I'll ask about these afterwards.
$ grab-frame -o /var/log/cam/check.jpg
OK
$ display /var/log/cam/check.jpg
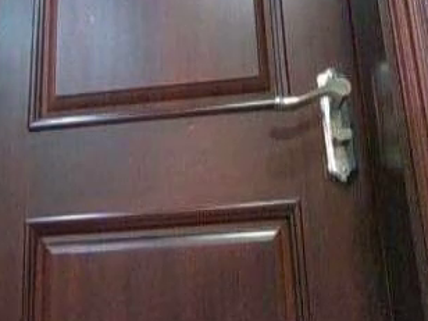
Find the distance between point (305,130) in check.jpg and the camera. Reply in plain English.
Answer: 76.9cm from the camera.
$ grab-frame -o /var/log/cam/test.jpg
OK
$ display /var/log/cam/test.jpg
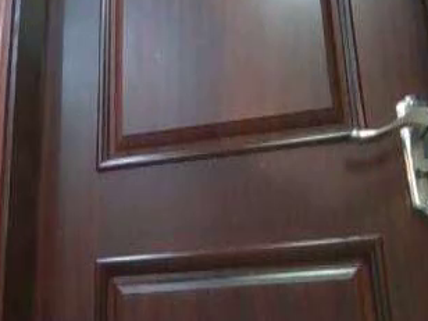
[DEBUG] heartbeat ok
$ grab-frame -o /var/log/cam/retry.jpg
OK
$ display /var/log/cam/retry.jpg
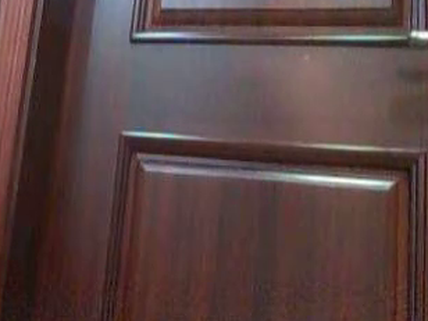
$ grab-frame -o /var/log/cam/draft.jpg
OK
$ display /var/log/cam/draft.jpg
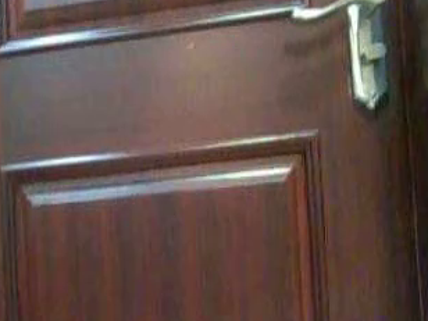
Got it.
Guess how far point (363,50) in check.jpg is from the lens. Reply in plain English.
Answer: Estimated at 77.8cm.
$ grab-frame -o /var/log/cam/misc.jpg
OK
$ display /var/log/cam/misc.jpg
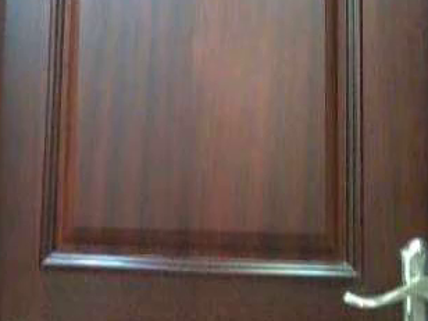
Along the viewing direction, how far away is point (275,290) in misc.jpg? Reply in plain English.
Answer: About 62.1cm from the camera.
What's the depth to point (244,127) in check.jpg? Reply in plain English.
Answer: About 76.8cm.
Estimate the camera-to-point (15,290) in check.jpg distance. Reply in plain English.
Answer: Close to 67.9cm.
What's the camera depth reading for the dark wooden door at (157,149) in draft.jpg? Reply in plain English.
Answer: Roughly 62.7cm from the viewpoint.
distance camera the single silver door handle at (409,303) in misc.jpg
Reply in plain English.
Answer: 60.6cm or so.
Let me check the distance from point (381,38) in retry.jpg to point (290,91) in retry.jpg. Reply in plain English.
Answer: Looks like 14.0cm.
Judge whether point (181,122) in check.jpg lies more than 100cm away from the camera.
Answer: No
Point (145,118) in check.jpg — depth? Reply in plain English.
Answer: Roughly 76.5cm.
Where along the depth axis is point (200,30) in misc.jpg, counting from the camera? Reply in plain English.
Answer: Estimated at 66.8cm.
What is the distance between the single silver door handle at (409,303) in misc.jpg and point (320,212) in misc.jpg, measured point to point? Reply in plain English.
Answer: roughly 13.5cm
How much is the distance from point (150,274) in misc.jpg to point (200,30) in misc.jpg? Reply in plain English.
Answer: About 27.0cm, straight-line.
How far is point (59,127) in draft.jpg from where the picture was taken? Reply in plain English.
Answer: Close to 62.2cm.
